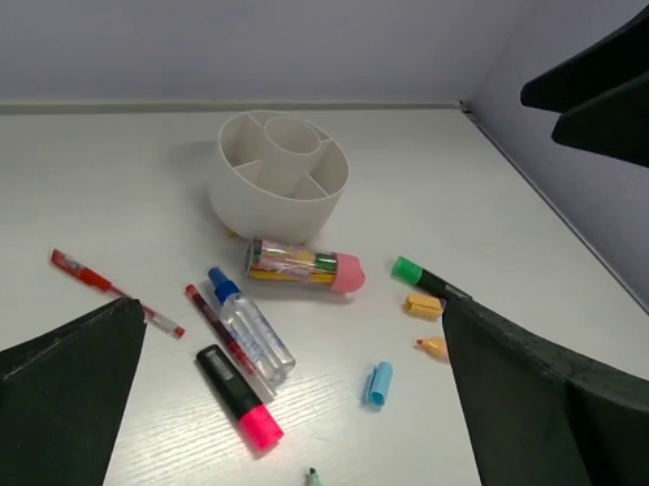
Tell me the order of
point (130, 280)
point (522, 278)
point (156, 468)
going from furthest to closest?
1. point (522, 278)
2. point (130, 280)
3. point (156, 468)

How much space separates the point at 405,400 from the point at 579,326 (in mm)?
315

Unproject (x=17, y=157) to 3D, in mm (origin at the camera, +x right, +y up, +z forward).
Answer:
(-332, 92, 539)

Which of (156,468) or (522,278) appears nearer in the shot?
(156,468)

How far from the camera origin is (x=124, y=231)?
1.721 ft

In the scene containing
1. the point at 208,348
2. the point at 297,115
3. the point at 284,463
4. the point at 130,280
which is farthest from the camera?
the point at 297,115

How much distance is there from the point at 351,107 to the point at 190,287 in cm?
48.8

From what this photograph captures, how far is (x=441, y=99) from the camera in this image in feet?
3.274

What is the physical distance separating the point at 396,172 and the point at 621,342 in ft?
1.274

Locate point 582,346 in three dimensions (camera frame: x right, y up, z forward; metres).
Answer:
(0.332, -0.133, 0.658)

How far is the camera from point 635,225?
0.812 m

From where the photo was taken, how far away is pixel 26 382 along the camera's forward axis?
90mm

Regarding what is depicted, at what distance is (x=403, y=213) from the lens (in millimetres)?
710

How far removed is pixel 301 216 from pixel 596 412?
1.544 feet

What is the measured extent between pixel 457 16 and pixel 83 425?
885 millimetres

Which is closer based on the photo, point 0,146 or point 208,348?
point 208,348

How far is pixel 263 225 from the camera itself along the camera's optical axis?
0.537 metres

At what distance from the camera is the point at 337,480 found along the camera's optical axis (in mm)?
434

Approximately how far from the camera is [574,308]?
2.310 ft

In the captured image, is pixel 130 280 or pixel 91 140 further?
pixel 91 140

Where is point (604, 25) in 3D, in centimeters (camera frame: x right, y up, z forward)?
(44.1, 34.4, 81.2)

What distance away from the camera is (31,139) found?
56.3cm

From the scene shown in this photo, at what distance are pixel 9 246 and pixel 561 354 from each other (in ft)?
1.652
